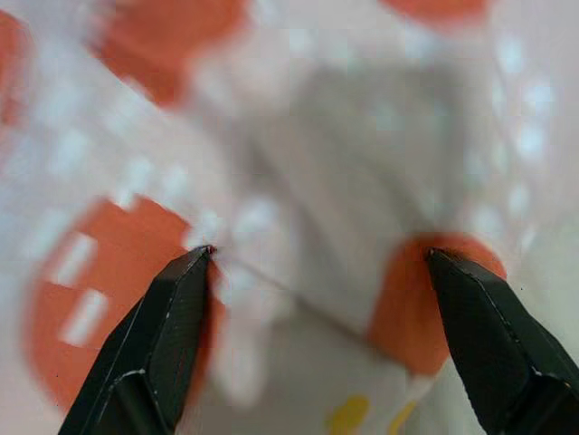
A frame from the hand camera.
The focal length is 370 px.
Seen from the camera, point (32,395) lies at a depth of 9 cm.
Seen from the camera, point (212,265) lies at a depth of 11 cm.
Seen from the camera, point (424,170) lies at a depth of 11 cm.
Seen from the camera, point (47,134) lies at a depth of 11 cm.
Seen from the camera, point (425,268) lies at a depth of 11 cm.
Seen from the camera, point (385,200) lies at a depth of 11 cm.
